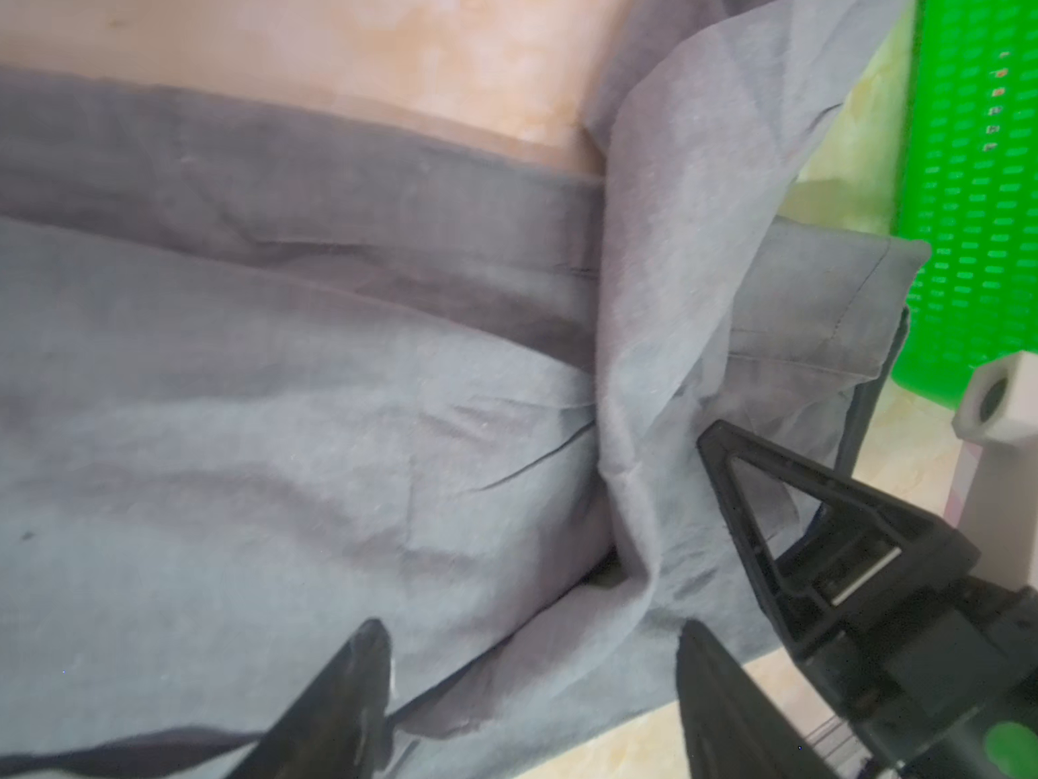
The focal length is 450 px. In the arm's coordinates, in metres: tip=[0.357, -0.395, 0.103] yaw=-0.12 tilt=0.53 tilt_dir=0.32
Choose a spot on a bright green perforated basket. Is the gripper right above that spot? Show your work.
Bright green perforated basket: pixel (1018, 195)
Going straight down, the gripper lands at: (429, 504)
Offset right in the picture ~ 0.270 m
Offset up in the picture ~ 0.101 m
Picture right, in the arm's axes = (cos(yaw), sin(yaw)) = (cos(-0.12), sin(-0.12)) = (0.993, -0.120)
Picture up, in the arm's axes = (-sin(yaw), cos(yaw)) = (0.120, 0.993)
Move = offset right * picture right + offset up * picture up = 0.270 * (0.993, -0.120) + 0.101 * (0.120, 0.993) = (0.280, 0.068) m
Goal = tip + move = (0.357, -0.395) + (0.280, 0.068) = (0.637, -0.327) m
Distance to move = sqrt(0.280**2 + 0.068**2) = 0.288 m
Lined up (within 0.02 m)? 0.288 >= 0.02, so no
